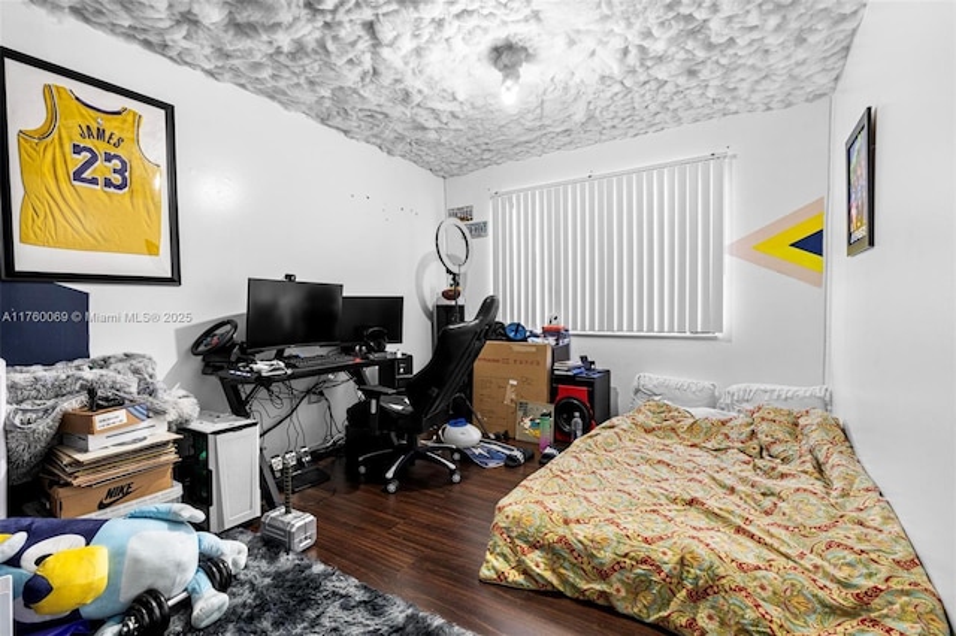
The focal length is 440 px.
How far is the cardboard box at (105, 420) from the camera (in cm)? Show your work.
Edges: (60, 423), (149, 417)
Physical size ≈ 35.9 cm
Size in the image = √((149 − 60)² + (423 − 417)²) = 89 px
Distance = focal length × physical size / size in the image = 440 × 35.9 / 89 = 177.5 cm
